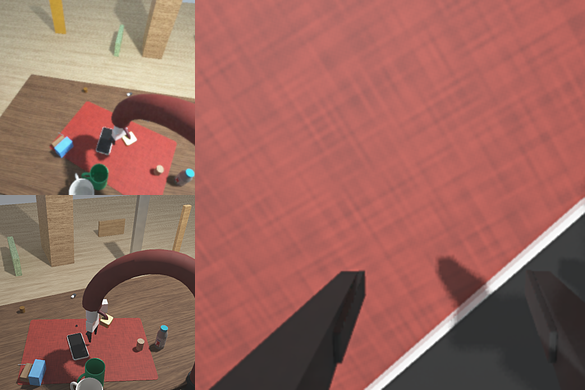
What distance is the phone near (501, 344) from the camera at? Report lengths in cm. Just the number. 18.3
How far back from the lens is the surface at (260, 132)? Report lengths in cm. Just the number. 18.6
Determine the distance from the phone near (501, 344) to the surface at (217, 246). Report lengths in cm. Just the number. 12.0
depth from camera for the surface at (421, 294)
Report lengths in cm. Just the number. 19.2
Say the depth of the surface at (405, 51). Report lengths in cm. Just the number. 16.9
